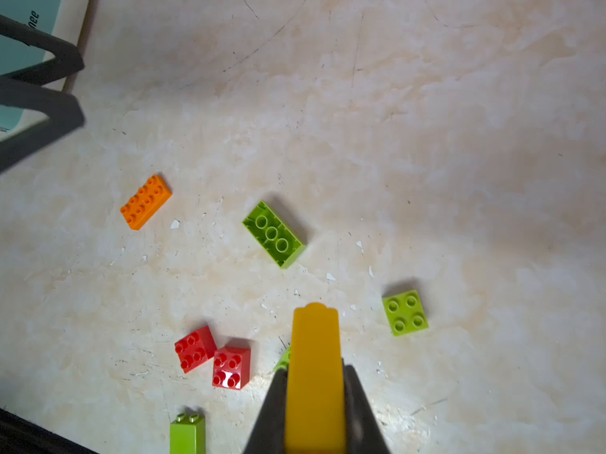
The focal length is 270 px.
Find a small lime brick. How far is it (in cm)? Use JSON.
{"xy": [404, 309], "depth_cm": 23.7}
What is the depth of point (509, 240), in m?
0.241
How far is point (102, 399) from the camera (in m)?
0.321
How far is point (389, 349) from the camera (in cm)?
25.3
